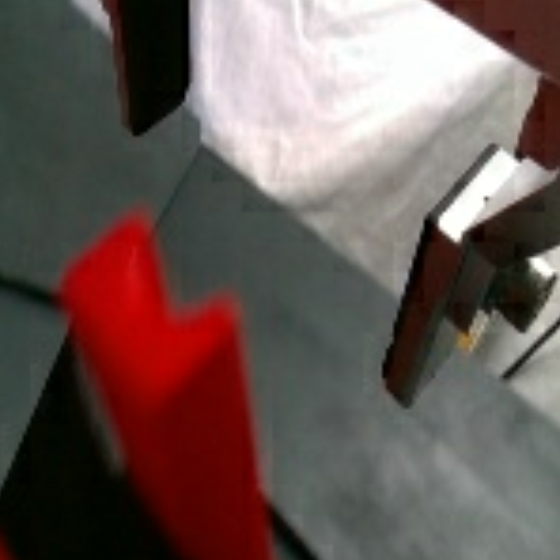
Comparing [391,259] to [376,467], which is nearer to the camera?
[376,467]

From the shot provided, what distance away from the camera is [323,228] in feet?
2.128

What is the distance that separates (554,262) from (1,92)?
48.8 cm

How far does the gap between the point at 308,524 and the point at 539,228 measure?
31.0 cm

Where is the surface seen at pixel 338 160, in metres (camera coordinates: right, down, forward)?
(0.062, -0.096, 0.657)

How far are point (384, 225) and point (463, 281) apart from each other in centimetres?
52.2

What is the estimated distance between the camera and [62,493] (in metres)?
0.180

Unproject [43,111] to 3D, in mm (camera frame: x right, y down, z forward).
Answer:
(-185, -99, 457)

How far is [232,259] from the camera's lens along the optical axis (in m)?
0.541

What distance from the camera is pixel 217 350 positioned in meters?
0.120

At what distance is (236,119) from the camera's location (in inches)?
28.70

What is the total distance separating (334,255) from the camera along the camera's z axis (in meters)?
0.549

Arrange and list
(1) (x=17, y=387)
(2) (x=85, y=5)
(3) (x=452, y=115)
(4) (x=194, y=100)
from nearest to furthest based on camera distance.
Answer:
(1) (x=17, y=387) → (3) (x=452, y=115) → (4) (x=194, y=100) → (2) (x=85, y=5)

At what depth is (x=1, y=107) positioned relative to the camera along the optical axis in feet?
1.382

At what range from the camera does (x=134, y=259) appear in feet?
0.434

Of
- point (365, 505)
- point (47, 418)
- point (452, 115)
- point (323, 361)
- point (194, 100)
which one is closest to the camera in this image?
point (47, 418)

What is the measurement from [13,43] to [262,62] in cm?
35.5

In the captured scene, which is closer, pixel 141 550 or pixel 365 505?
pixel 141 550

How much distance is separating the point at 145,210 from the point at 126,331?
17.54 inches

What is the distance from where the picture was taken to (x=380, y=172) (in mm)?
636

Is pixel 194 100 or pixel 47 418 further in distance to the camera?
pixel 194 100

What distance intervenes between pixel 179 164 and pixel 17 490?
1.458 ft

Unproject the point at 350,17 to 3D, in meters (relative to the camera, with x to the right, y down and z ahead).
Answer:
(0.080, -0.229, 0.717)
